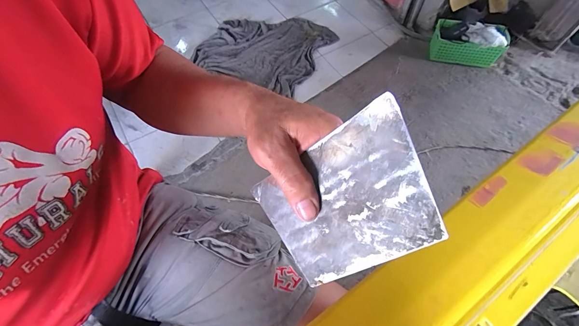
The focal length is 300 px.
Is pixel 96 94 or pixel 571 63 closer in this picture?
pixel 96 94

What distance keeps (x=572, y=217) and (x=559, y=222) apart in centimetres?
1.8

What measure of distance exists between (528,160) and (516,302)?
164 millimetres

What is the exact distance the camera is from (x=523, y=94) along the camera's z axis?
134.3 centimetres

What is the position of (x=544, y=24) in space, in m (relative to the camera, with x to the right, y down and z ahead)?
(1.277, -0.694, 1.482)

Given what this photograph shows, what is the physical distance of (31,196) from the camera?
238 millimetres

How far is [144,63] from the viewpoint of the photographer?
34.4 cm

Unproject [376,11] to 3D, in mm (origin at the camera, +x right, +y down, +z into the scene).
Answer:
(464, -810, 1586)

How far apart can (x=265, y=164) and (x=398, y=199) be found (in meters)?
0.100

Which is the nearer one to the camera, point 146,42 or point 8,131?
point 8,131

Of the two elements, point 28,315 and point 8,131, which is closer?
point 8,131

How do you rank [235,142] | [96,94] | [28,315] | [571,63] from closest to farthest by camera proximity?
[96,94] < [28,315] < [235,142] < [571,63]

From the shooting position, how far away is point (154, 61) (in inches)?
13.91

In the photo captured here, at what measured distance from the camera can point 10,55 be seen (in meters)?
0.191

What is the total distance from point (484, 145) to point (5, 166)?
1365 mm

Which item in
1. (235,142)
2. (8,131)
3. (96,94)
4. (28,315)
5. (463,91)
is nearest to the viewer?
(8,131)

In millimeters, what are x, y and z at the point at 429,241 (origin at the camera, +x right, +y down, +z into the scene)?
(89, 50, 188)

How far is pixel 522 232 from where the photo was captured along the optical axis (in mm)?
291

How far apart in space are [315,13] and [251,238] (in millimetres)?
1514

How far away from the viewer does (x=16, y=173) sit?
0.735 ft

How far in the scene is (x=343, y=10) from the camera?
1608 mm

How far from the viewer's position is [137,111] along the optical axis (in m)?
0.395

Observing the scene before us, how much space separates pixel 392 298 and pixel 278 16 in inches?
62.47
